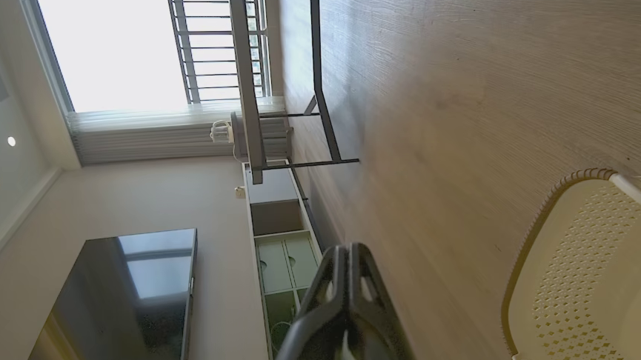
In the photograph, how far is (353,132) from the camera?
1.65 meters

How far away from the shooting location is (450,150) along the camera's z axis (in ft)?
2.84

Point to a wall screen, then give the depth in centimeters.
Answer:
(107,315), 177.8 centimeters

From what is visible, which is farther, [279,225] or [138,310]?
[279,225]

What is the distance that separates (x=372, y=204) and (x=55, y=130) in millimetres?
3015

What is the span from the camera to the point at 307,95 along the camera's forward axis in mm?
2580

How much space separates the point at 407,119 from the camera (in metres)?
1.09

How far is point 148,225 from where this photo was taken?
8.534 feet

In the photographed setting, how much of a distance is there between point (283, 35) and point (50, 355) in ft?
8.98

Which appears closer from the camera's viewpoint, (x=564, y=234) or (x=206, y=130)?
(x=564, y=234)

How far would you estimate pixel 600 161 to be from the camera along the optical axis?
480 millimetres

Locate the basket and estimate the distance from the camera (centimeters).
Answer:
(582,330), 44.9 centimeters

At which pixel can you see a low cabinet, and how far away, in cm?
[278,263], 185.0 cm

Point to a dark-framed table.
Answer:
(246,78)

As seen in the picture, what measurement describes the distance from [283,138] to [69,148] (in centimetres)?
184.4

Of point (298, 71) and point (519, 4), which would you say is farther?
point (298, 71)

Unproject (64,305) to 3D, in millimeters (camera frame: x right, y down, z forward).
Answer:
(-1249, 615, 1818)

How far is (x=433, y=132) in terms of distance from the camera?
94.0 centimetres

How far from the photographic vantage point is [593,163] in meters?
0.49

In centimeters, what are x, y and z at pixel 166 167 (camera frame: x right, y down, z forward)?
(-137.2, -11.3, 337.9)

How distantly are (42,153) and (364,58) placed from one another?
3.13 metres
